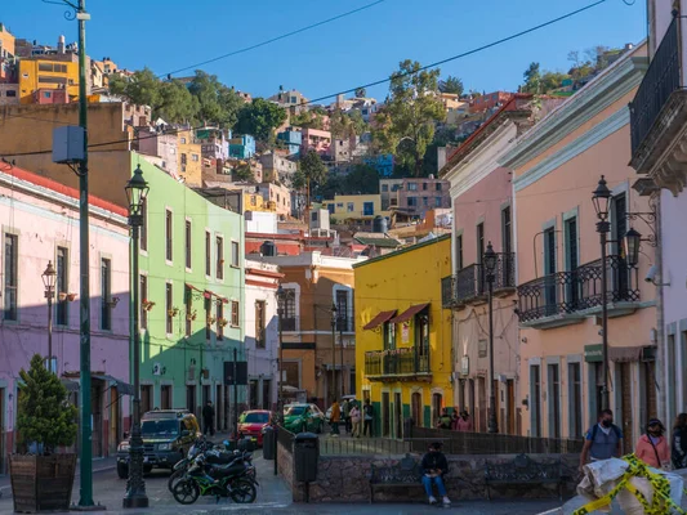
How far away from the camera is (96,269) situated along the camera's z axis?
132 feet

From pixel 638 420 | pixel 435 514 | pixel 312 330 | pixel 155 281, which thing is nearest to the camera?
pixel 435 514

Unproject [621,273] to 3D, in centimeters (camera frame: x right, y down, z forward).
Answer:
(510, 29, 2532)

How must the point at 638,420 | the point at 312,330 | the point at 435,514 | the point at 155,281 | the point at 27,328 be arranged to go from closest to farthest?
the point at 435,514 → the point at 638,420 → the point at 27,328 → the point at 155,281 → the point at 312,330

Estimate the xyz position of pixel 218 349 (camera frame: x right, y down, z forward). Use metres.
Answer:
(-5.01, 3.69, 55.44)

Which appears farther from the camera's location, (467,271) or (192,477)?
(467,271)

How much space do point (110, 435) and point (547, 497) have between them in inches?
806

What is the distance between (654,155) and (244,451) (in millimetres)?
9541

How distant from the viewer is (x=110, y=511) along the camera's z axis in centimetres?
2163

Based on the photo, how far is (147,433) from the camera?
1293 inches

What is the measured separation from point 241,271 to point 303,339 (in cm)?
1270

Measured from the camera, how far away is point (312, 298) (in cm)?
7000

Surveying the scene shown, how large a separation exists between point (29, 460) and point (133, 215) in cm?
478

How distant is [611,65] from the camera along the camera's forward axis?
2604 centimetres

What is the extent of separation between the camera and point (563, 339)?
96.9 ft

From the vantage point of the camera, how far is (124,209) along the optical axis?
142 feet

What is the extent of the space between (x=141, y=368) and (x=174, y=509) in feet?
72.1

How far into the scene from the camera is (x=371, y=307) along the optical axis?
52.3 metres

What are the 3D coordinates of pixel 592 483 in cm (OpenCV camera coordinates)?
(222, 202, 1235)

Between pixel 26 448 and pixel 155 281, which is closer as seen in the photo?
pixel 26 448

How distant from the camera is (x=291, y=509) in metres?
21.6

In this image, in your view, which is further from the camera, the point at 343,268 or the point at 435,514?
the point at 343,268

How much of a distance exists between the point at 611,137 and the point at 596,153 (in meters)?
1.02
